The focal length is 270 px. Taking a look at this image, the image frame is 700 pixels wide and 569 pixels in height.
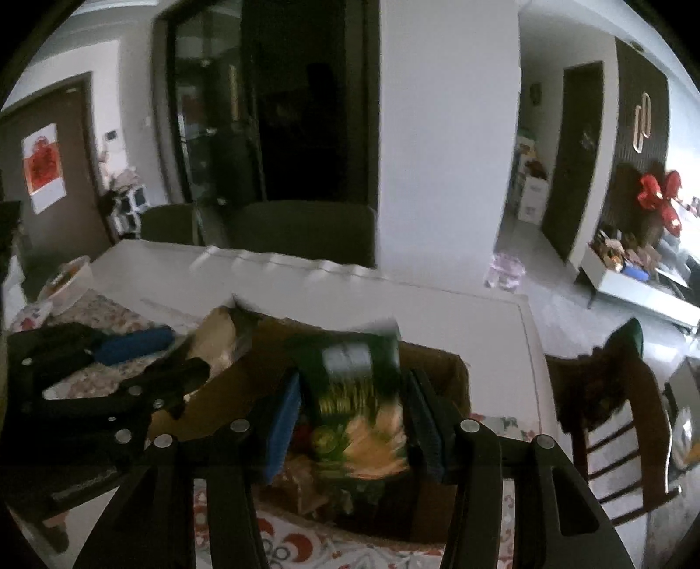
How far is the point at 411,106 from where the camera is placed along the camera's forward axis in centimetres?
91.2

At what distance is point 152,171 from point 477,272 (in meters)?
2.338

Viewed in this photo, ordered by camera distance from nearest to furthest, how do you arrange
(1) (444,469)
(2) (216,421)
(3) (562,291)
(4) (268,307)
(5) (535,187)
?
(1) (444,469) < (2) (216,421) < (4) (268,307) < (3) (562,291) < (5) (535,187)

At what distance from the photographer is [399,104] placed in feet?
3.019

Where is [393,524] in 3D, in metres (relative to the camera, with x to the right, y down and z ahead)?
(0.039, 0.222, 0.199)

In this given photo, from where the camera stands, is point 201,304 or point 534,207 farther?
point 534,207

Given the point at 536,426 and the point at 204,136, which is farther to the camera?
the point at 204,136

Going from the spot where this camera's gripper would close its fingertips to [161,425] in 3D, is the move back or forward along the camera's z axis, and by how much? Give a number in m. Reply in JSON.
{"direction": "forward", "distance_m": 0.034}

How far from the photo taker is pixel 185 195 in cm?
162.7

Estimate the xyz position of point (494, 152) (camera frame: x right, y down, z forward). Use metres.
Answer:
(0.613, -0.650, 0.935)

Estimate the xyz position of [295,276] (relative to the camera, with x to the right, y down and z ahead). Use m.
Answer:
(-0.123, -0.052, 0.555)

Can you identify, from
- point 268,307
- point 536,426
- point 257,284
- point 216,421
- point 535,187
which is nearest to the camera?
point 216,421

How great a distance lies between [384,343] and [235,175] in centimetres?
178.2

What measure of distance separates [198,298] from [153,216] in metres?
0.557

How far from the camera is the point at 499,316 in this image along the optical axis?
0.450 metres

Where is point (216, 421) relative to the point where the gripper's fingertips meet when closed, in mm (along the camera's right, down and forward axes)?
(-151, 95, 117)

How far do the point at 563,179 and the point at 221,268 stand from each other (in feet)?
10.472

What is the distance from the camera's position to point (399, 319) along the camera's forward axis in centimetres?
45.5

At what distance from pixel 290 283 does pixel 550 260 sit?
260.0cm

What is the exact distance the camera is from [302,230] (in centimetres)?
61.9

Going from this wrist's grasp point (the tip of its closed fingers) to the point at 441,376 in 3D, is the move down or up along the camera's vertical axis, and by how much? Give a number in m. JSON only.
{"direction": "down", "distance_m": 0.027}

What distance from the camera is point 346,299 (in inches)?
19.69

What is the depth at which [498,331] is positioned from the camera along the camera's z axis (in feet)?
1.379

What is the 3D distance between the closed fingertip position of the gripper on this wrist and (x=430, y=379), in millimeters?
117

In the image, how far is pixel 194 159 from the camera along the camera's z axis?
146.3 cm

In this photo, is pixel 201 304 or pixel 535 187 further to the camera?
pixel 535 187

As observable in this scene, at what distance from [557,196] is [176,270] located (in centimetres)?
335.2
